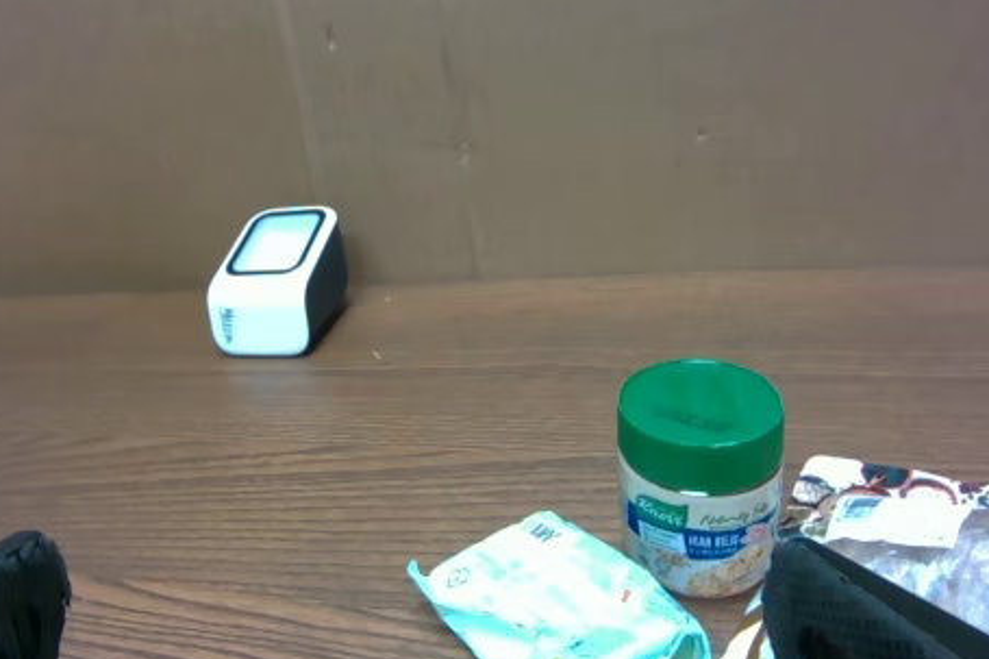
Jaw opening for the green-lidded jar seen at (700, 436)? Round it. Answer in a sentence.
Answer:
The green-lidded jar seen at (700, 436) measures 6 cm across.
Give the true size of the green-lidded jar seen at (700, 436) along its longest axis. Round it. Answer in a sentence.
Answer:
The estimated length of the green-lidded jar seen at (700, 436) is 10 cm.
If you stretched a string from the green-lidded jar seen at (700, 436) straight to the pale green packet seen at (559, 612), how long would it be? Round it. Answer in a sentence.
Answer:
Measured point to point, the green-lidded jar seen at (700, 436) and the pale green packet seen at (559, 612) are 9 cm apart.
